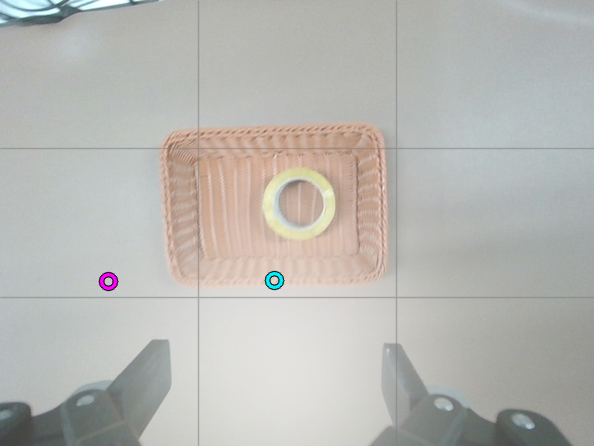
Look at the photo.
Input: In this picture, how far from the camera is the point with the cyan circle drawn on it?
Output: 56.4 cm
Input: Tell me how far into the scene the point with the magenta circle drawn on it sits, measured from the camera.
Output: 63.7 cm
